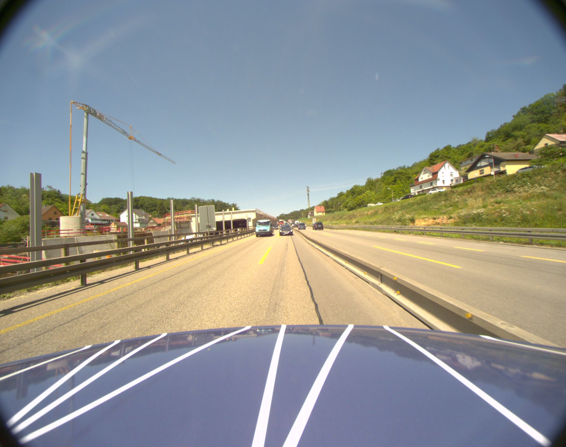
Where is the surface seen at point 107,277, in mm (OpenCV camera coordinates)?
(-6366, 1864, 7151)

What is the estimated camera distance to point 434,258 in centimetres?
863

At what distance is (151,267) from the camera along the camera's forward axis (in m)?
8.73

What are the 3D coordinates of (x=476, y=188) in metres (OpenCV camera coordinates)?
(32.52, -6.24, 33.62)

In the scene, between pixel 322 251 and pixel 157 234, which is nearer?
pixel 322 251

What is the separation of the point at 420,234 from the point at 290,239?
42.1 feet

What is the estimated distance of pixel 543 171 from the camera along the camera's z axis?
26.4 meters

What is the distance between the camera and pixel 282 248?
13435mm

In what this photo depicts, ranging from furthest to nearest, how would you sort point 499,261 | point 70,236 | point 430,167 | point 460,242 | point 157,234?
point 430,167 → point 157,234 → point 70,236 → point 460,242 → point 499,261

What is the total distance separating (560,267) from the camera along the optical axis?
643cm

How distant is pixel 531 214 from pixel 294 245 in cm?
1726

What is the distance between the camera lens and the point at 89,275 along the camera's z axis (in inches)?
217

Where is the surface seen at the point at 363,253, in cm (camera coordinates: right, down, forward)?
(404, 143, 1012)

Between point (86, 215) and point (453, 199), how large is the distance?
72.1 metres

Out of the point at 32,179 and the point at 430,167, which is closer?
the point at 32,179

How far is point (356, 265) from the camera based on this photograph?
548cm

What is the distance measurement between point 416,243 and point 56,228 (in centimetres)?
11784

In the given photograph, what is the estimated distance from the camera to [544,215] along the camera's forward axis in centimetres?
1345

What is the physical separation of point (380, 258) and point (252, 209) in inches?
2036

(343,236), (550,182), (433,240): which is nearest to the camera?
(433,240)

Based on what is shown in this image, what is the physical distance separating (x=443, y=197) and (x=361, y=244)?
3622 centimetres

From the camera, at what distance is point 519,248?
1034 centimetres

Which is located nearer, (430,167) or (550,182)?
(550,182)
